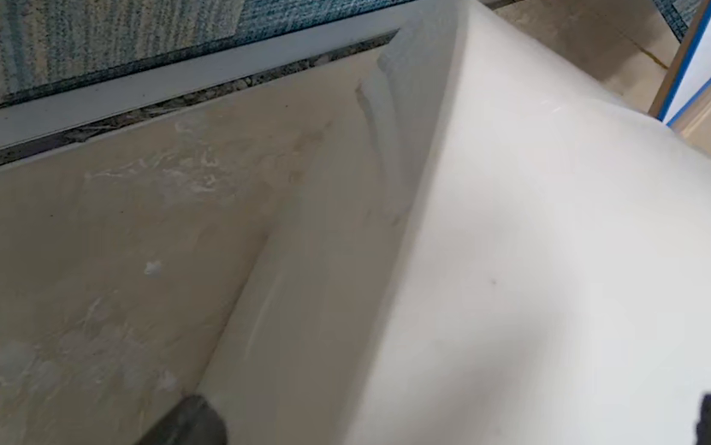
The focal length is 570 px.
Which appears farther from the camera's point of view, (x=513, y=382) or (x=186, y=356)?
(x=186, y=356)

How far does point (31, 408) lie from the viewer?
12.04 inches

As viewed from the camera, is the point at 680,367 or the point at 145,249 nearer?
the point at 680,367

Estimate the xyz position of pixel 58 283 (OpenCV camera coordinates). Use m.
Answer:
(-0.139, 0.023, 0.323)

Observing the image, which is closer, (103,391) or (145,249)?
(103,391)

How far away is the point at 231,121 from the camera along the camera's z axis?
0.38 m

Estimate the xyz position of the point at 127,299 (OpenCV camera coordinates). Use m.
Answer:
(-0.111, 0.032, 0.331)

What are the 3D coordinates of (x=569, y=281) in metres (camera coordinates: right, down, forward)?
(0.052, 0.013, 0.137)

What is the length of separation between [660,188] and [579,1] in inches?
18.83

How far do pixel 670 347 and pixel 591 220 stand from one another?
0.04 meters

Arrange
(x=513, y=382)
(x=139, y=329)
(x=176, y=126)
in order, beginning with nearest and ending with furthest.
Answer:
(x=513, y=382), (x=139, y=329), (x=176, y=126)

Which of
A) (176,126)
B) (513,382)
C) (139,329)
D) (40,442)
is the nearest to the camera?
(513,382)

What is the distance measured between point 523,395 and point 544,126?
66 millimetres

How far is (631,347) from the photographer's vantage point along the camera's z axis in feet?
0.45

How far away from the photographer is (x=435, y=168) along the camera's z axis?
140 mm

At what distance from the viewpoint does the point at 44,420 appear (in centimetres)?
30.6

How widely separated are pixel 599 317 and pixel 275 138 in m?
0.28

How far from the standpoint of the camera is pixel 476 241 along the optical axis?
0.14 m

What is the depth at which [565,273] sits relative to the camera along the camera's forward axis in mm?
138

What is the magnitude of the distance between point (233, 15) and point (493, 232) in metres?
0.30

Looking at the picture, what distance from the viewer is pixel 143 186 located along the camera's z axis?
1.149 ft

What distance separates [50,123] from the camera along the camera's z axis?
0.35 metres

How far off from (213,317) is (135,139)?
0.10m
